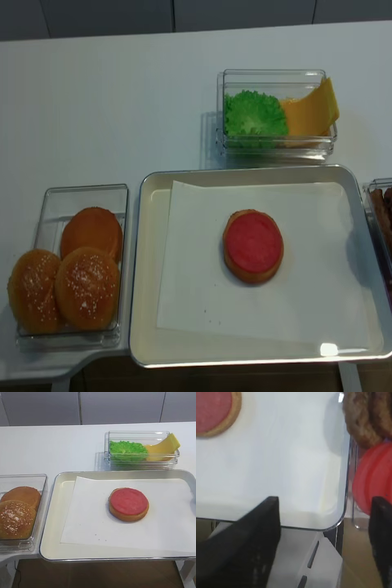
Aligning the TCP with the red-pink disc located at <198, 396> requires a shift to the left.
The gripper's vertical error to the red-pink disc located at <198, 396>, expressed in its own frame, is 1.7 in up.
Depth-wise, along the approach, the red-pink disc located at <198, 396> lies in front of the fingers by 6.7 in.
